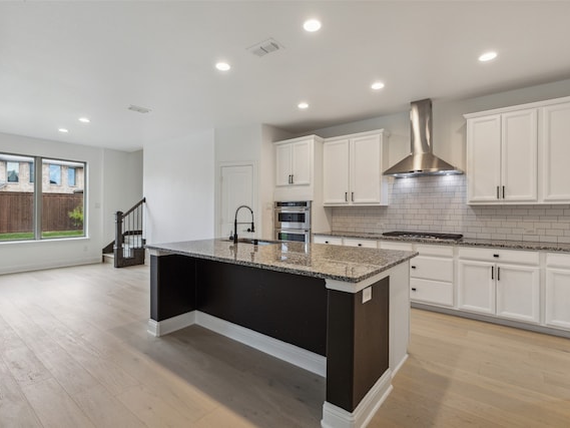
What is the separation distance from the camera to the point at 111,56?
9.52 ft

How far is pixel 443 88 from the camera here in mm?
3635

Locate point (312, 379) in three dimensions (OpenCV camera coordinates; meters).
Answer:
(0.21, 1.28, 2.33)

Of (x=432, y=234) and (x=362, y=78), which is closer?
(x=362, y=78)

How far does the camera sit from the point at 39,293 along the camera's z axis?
462 centimetres

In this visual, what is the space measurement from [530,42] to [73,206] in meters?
8.50

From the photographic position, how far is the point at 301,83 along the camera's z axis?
11.6ft

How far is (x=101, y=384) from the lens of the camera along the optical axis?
222 centimetres

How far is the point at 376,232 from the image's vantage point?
4.79 metres

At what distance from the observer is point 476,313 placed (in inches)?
139

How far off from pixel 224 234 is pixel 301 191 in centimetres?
165

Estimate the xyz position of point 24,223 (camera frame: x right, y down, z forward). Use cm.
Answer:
(-551, 19, 631)

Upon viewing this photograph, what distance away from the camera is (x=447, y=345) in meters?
2.91

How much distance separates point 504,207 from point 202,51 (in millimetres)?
3941

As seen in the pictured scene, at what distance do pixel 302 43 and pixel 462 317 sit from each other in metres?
3.55

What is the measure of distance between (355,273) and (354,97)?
293 centimetres

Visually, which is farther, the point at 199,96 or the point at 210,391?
the point at 199,96

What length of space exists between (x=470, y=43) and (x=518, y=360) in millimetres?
2805

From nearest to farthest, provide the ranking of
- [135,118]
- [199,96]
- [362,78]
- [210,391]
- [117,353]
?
[210,391] < [117,353] < [362,78] < [199,96] < [135,118]

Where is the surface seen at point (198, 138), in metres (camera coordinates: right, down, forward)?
(-1.70, -1.49, 5.91)

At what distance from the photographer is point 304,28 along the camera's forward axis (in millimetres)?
2457

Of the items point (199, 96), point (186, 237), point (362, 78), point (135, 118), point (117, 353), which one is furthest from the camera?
point (186, 237)

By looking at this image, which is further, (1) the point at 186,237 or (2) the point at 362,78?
(1) the point at 186,237
